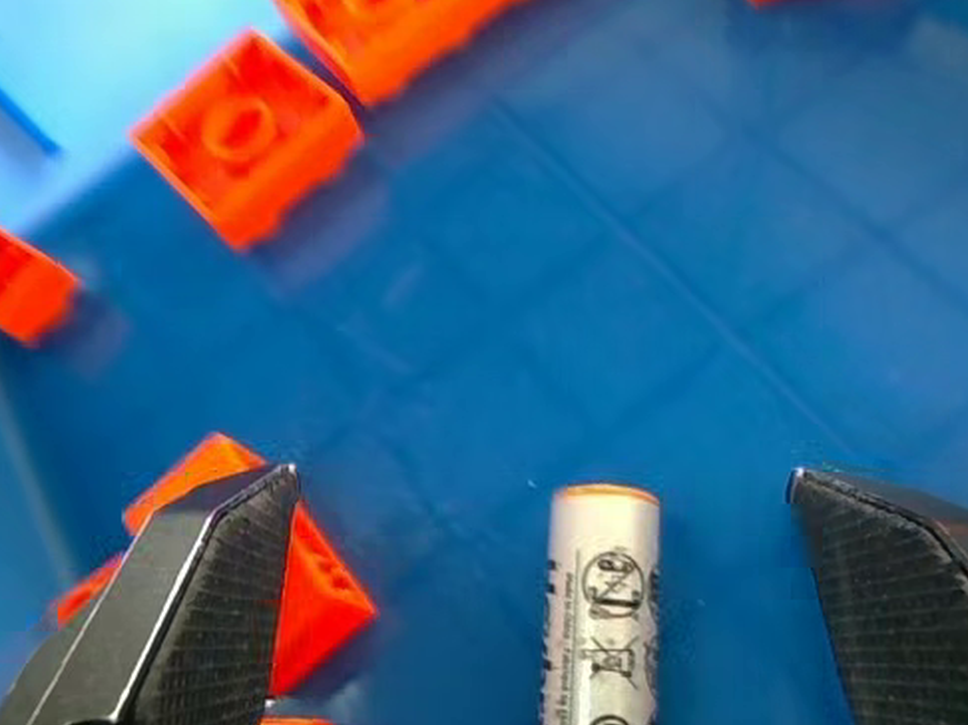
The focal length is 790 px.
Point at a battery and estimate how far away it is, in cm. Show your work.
Position in the image: (596, 708)
Endpoints: (540, 699), (656, 700)
Span in the image = sqrt((656 - 540)^2 + (700 - 699)^2) = 116 px
True span: about 1.3 cm
Distance from the camera = focal length * true span / span in the image = 790 * 1.3 / 116 = 8.9 cm
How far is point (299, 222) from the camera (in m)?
0.144
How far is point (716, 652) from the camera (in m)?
0.103
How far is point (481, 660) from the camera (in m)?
0.110
